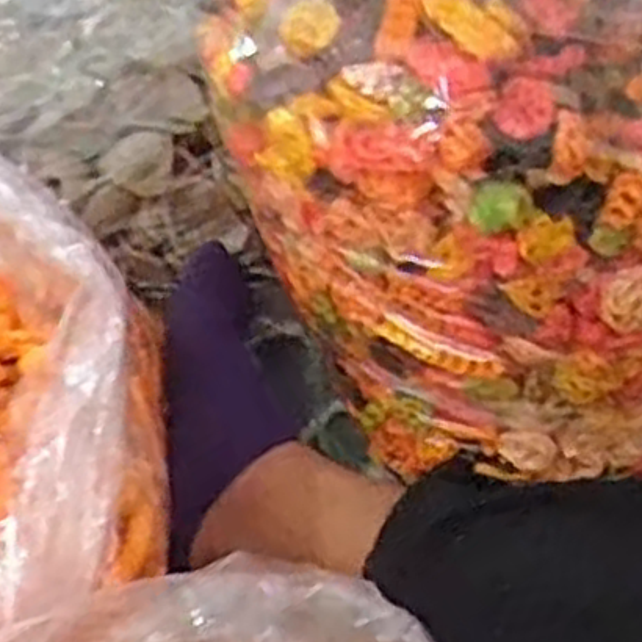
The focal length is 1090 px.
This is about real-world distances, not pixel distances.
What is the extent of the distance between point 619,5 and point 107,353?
31.1 cm

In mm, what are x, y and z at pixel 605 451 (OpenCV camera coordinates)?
(177, 81, 677)

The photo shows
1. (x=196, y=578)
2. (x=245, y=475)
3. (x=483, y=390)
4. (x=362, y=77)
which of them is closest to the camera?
(x=196, y=578)

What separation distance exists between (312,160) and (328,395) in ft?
1.11

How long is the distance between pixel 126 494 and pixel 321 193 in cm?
19.8

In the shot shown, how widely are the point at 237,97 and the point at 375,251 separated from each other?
114 mm

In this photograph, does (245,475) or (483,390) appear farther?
(245,475)

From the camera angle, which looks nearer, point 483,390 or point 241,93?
point 241,93

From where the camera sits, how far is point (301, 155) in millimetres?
571

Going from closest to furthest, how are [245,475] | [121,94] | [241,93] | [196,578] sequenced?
[196,578] < [241,93] < [245,475] < [121,94]

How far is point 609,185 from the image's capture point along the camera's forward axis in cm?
53.5

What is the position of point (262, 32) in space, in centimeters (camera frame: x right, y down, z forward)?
(-3.1, -15.1, 56.5)

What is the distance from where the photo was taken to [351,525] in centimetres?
69.4

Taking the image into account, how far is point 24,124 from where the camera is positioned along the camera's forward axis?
0.78 meters

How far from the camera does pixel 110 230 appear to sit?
832 mm

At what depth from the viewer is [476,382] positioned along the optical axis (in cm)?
64.4

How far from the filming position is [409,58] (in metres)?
0.51

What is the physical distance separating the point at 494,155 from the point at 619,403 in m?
0.21

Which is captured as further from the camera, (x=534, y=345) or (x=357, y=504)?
(x=357, y=504)

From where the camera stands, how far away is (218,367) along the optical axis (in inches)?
33.47

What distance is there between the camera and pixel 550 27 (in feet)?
1.67

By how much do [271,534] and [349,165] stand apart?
0.28 m

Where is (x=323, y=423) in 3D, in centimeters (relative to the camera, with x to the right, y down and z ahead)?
(0.2, 7.9, 84.0)
